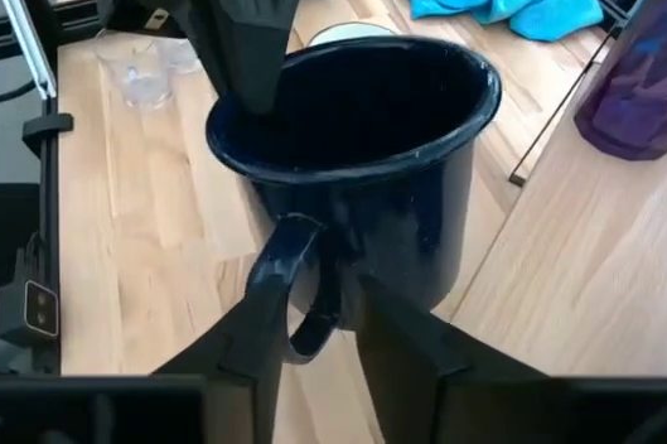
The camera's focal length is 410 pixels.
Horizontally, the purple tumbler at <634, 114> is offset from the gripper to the right.
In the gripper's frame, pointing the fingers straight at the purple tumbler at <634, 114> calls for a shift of 7.7 in right and 1.2 in up.
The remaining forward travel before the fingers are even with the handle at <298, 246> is 0.4 in.
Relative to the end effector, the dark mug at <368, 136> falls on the right.
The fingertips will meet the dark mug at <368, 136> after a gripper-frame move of 1.1 in right, 0.9 in up and 4.0 in forward.
